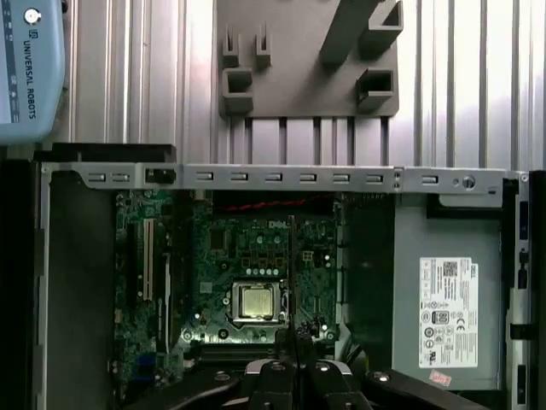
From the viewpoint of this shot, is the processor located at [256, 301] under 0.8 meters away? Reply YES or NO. YES
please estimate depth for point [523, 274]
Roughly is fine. Approximately 0.23 meters.
